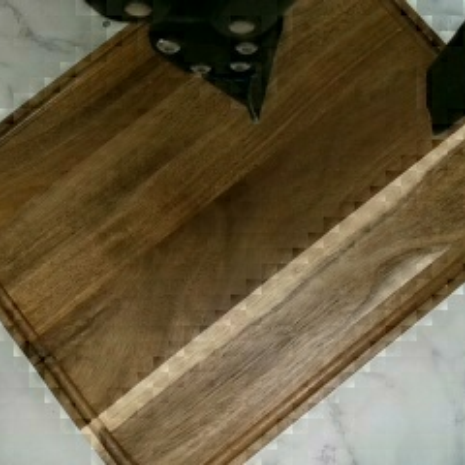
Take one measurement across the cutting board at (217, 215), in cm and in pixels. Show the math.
Physical size ≈ 39.6 cm
Edge pixels: (34, 361), (438, 41)
Size in the image = √((438 − 34)² + (361 − 41)²) = 515 px
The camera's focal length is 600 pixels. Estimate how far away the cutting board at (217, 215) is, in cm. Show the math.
Distance from the camera = focal length × physical size / size in the image = 600 × 39.6 / 515 = 46.1 cm
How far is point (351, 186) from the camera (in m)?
0.455
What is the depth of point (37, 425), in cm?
44.6
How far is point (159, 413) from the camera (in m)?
0.431
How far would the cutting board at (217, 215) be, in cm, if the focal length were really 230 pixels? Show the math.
Distance from the camera = focal length × physical size / size in the image = 230 × 39.6 / 515 = 17.7 cm
